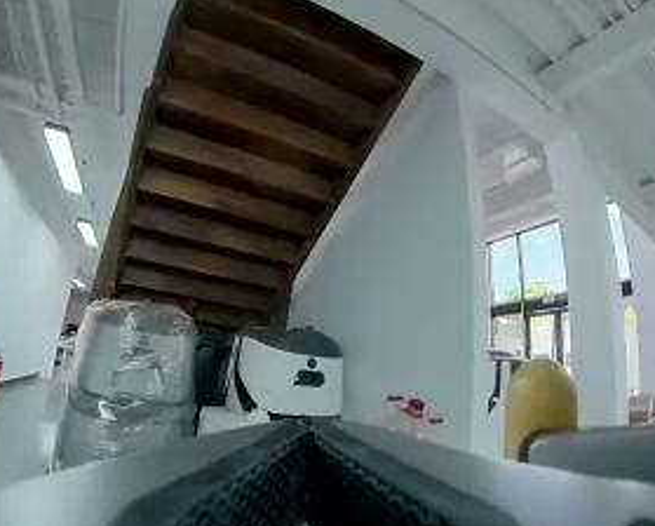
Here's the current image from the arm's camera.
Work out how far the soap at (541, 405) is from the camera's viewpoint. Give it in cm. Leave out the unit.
13.2

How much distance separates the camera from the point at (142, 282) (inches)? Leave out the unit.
89.9

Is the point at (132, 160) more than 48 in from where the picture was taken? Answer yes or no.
yes

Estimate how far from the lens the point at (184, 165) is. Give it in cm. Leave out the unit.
193.1

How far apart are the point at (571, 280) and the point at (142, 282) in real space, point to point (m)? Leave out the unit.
2.682

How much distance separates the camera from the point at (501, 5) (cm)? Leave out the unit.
141.3

